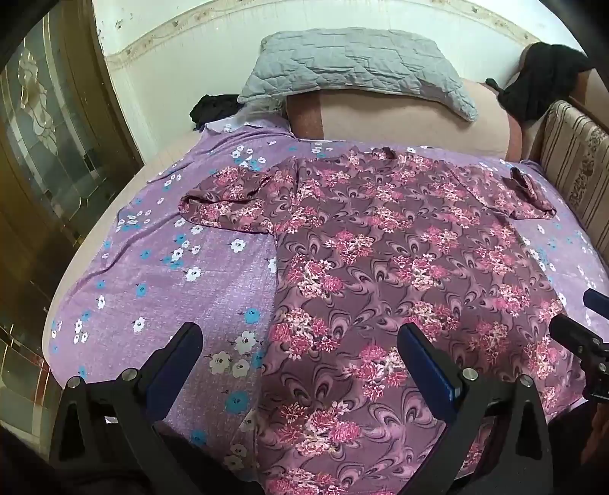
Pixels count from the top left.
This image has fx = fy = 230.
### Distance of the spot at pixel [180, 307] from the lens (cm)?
28.3

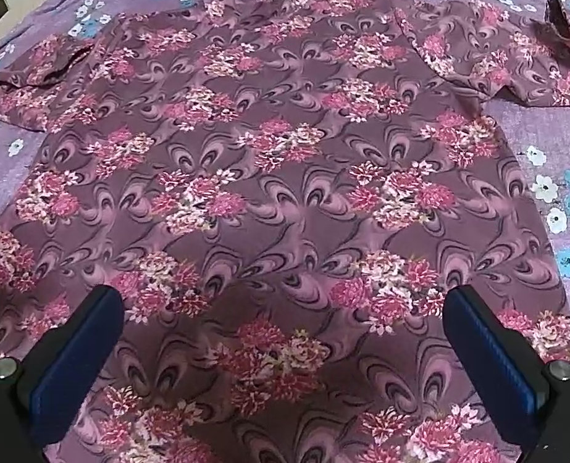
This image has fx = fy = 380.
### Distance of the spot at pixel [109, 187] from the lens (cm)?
29.9

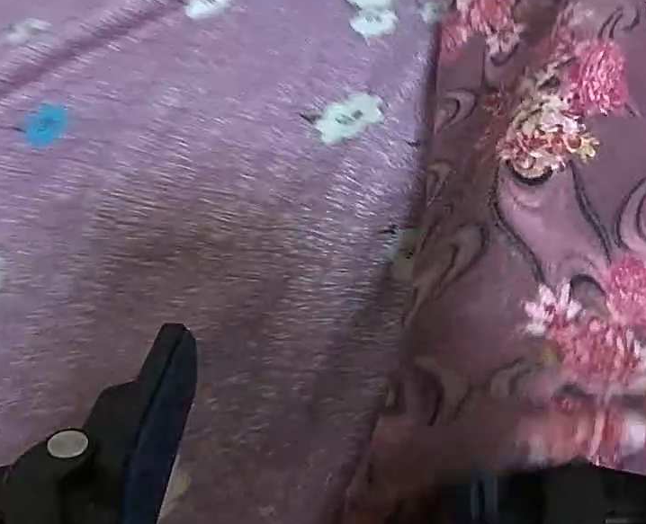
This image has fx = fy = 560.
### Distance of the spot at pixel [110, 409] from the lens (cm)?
8.5

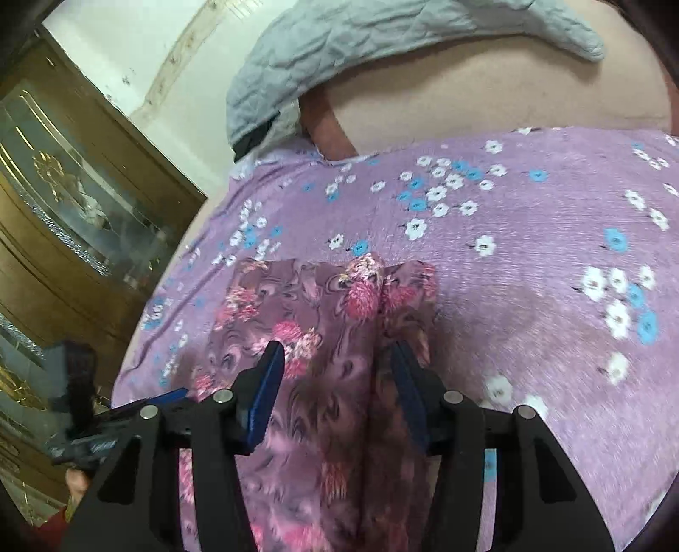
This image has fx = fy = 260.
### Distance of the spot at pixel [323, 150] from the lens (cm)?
46.6

